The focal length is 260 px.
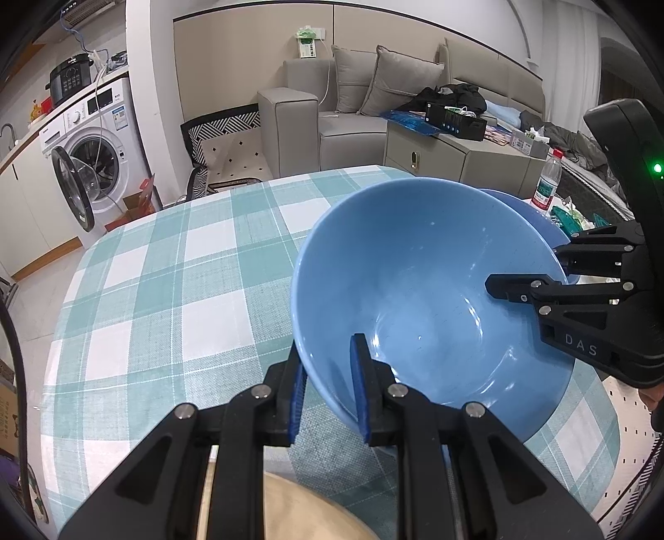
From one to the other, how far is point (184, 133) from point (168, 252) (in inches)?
56.95

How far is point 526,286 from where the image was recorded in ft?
0.413

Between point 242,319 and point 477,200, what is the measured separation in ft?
0.761

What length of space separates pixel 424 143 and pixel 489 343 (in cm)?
72.4

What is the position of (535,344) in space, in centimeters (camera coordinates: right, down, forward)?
(13.3, 4.4, 12.0)

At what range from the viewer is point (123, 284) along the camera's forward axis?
0.269m

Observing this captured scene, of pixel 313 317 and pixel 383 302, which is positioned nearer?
pixel 313 317

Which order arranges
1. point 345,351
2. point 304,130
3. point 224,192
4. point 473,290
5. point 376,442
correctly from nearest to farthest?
point 376,442 < point 345,351 < point 473,290 < point 224,192 < point 304,130

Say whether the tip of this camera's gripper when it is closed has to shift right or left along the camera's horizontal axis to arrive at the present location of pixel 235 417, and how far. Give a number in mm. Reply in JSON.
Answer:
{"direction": "left", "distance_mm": 28}

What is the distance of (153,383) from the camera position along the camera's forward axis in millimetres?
184

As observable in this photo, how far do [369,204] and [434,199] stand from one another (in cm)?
5.0

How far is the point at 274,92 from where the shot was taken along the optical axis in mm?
1047

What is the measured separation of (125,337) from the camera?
0.216m

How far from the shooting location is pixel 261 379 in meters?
0.199

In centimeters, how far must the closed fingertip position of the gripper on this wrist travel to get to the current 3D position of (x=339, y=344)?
1.8

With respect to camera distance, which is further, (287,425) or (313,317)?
(313,317)

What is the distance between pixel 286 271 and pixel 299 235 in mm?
66

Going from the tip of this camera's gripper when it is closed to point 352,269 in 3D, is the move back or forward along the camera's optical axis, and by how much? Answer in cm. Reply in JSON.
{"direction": "forward", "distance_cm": 3.6}

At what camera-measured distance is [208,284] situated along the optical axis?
27.2cm

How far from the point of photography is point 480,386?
143 mm

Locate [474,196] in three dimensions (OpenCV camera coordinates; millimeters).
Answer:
(101, -56, 151)

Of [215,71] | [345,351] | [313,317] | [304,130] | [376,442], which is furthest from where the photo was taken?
[215,71]

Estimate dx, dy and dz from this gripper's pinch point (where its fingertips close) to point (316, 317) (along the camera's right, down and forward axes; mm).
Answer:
(-7, -13, 0)

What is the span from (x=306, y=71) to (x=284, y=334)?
1629 mm

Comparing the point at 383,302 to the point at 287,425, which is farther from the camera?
the point at 383,302

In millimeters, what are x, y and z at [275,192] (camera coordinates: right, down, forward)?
(-94, -142, 413)

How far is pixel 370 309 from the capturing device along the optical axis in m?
0.182
